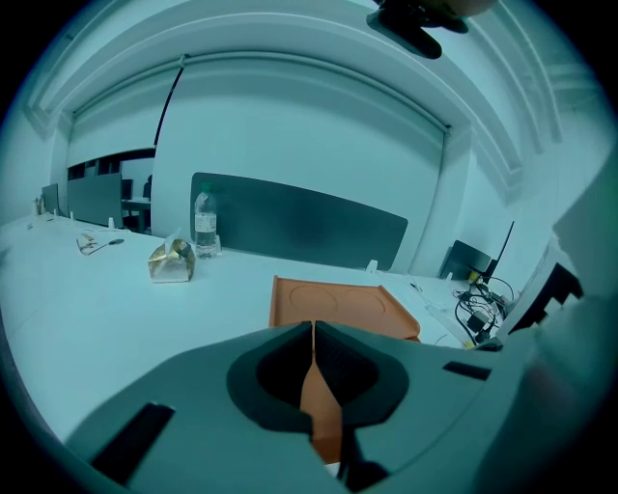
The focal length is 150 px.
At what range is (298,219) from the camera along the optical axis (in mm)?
489

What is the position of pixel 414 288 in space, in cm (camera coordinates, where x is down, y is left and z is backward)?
(16.8, -44.8, -54.9)

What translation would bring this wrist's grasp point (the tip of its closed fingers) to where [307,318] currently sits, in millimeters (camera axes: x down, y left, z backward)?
(49, 14, -94)

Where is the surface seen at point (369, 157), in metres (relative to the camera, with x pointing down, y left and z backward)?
(-0.500, -0.313, -0.688)

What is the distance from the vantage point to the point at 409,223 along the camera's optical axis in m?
0.85

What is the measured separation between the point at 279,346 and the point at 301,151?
786 millimetres

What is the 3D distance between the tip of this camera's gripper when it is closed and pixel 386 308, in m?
0.22

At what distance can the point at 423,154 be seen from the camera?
2.318 ft

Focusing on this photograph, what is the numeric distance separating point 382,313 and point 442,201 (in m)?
1.01

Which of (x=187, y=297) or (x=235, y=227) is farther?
(x=235, y=227)

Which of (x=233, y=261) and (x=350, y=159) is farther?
(x=350, y=159)

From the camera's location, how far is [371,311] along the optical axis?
24.9 cm

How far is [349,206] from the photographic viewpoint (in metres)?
0.49

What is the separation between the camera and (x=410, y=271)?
971 millimetres

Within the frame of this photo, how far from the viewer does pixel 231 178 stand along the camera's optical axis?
40.9 cm

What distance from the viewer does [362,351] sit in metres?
0.06

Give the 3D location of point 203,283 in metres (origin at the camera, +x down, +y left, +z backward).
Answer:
(0.084, 0.269, -0.309)

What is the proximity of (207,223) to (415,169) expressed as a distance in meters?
1.11

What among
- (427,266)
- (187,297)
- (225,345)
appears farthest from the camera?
(427,266)

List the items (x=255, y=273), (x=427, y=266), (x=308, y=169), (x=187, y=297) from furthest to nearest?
(x=427, y=266) → (x=308, y=169) → (x=255, y=273) → (x=187, y=297)

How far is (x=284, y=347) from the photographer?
2.75 inches

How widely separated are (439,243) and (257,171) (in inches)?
45.57

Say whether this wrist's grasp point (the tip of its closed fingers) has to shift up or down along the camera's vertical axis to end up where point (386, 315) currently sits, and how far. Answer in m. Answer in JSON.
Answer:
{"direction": "down", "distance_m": 0.070}

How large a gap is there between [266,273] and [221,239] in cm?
22.4

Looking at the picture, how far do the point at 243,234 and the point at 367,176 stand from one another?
2.259 ft

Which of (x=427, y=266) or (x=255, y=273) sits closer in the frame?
(x=255, y=273)

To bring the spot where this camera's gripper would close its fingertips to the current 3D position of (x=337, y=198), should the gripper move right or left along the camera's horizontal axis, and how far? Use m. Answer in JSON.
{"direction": "right", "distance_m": 0.080}
